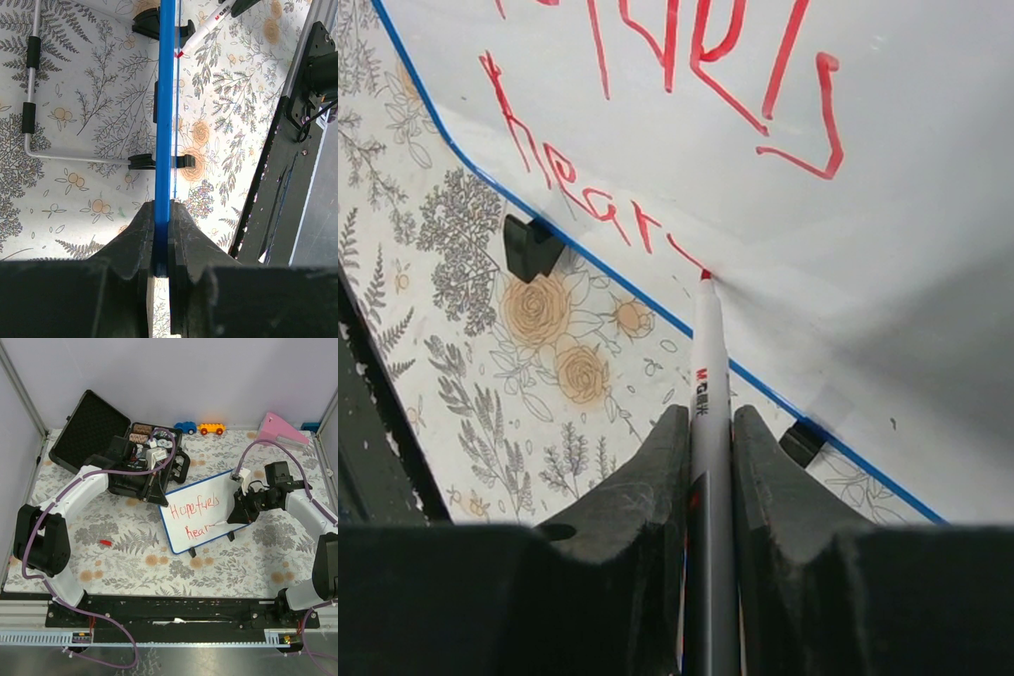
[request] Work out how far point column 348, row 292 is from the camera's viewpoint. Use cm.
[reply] 37.8 cm
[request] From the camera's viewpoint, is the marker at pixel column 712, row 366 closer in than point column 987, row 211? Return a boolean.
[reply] false
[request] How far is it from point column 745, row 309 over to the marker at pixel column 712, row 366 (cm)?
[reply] 4.5 cm
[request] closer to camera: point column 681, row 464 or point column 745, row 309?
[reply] point column 681, row 464
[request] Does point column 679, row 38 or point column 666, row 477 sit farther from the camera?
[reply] point column 679, row 38
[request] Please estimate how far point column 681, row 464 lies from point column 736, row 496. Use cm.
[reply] 1.4 cm
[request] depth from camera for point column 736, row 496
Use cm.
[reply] 11.2 cm
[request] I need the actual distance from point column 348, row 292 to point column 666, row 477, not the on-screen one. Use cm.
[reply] 34.6 cm
